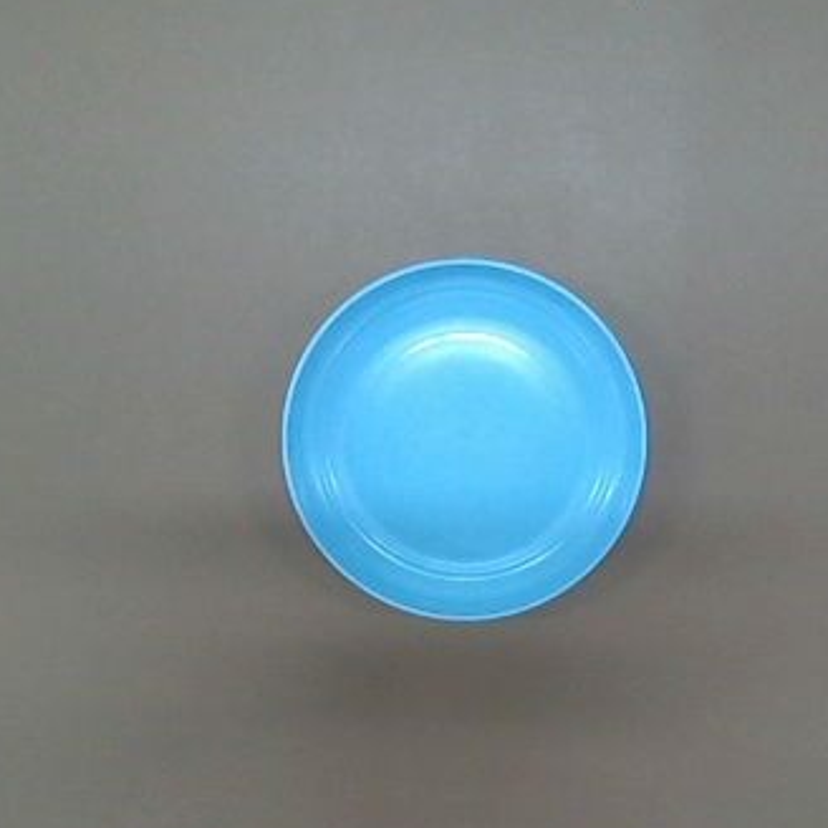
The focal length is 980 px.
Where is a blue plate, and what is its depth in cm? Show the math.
Position in the image: (460, 405)
Edge pixels: (283, 440), (644, 440)
Size in the image = 644 - 283 = 361 px
Physical size ~ 19.6 cm
Depth = focal length * physical size / size in the image = 980 * 19.6 / 361 = 53.2 cm
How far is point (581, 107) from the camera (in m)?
0.523
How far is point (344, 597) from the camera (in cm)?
57.2
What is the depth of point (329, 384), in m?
0.535
